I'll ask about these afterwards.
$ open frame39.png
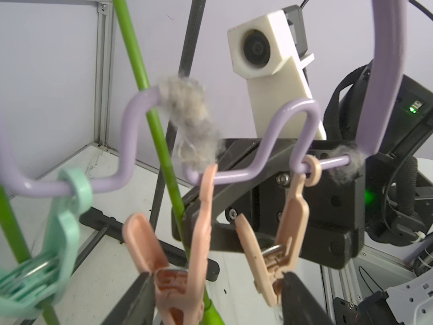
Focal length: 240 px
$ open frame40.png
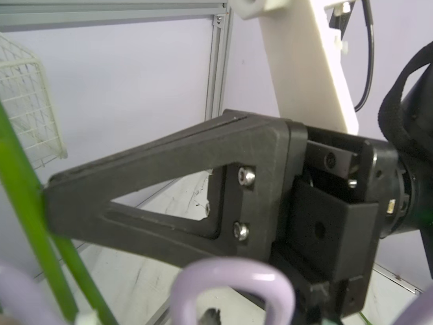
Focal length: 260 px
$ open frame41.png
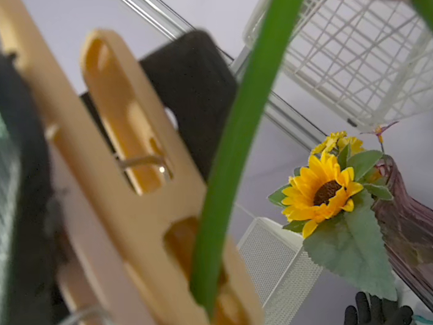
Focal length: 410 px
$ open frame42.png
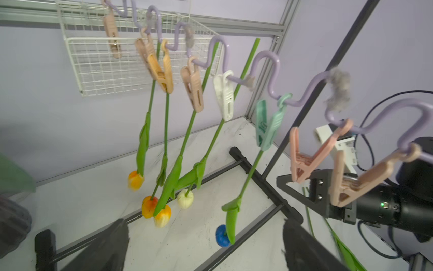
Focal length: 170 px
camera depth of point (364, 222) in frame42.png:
27 cm.
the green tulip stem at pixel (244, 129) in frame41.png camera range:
6 cm.
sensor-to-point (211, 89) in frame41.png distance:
7 cm.
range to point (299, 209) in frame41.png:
39 cm.
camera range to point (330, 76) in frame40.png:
10 cm.
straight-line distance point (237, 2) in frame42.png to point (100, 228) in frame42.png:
68 cm.
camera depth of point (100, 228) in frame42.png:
40 cm.
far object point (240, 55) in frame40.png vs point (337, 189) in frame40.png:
Point (240, 55) in frame40.png.
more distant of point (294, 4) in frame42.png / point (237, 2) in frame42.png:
Point (294, 4) in frame42.png.
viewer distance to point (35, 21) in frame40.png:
36 cm.
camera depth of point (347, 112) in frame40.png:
10 cm.
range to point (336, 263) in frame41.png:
34 cm.
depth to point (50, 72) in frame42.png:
34 cm.
